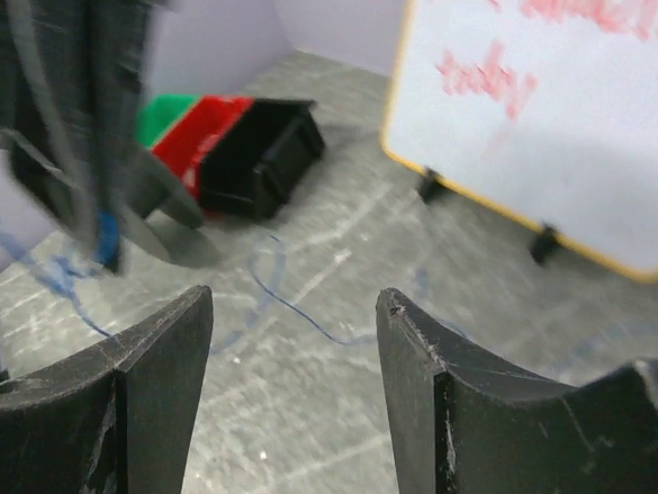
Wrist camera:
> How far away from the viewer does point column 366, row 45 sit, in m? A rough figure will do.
Seen from the camera, point column 366, row 45 lies at a depth of 0.78 metres.
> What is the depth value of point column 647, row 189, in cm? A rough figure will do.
The distance between the lens and point column 647, row 189 is 39 centimetres.
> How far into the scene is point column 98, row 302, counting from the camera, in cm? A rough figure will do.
Measured from the camera, point column 98, row 302 is 68 centimetres away.
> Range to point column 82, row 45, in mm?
The camera is separated from point column 82, row 45 by 190 millimetres.
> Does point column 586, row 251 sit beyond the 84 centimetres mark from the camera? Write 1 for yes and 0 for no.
0
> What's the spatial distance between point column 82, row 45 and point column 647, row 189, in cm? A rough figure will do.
The distance of point column 82, row 45 from point column 647, row 189 is about 40 centimetres.
